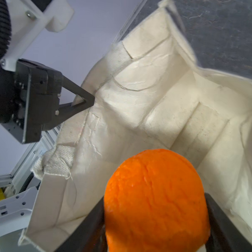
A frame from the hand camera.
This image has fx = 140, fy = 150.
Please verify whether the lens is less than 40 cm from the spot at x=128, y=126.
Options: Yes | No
Yes
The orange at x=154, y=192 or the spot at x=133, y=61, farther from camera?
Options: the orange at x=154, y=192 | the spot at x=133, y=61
the spot at x=133, y=61
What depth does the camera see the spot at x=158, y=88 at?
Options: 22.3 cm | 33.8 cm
22.3 cm
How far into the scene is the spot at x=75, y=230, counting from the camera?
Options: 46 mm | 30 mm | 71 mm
71 mm
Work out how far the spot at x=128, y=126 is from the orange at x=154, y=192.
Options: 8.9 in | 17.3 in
8.9 in
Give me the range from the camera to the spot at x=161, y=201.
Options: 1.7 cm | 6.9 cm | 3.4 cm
6.9 cm
